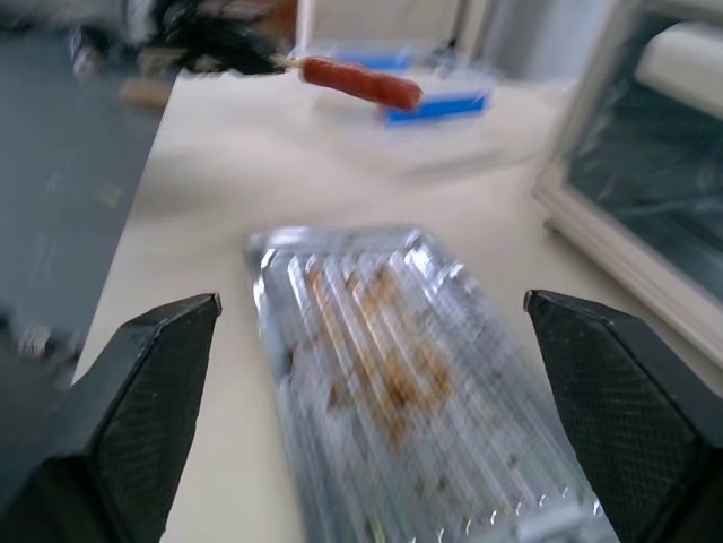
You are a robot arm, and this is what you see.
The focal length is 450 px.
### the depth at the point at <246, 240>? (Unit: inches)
13.4 inches

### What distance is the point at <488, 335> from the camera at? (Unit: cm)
28.5 centimetres

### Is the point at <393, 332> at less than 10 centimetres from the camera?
no

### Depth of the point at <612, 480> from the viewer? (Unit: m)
0.071 metres

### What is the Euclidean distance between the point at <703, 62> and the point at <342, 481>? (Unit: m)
0.276 metres

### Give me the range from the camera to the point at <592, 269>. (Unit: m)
0.374 metres

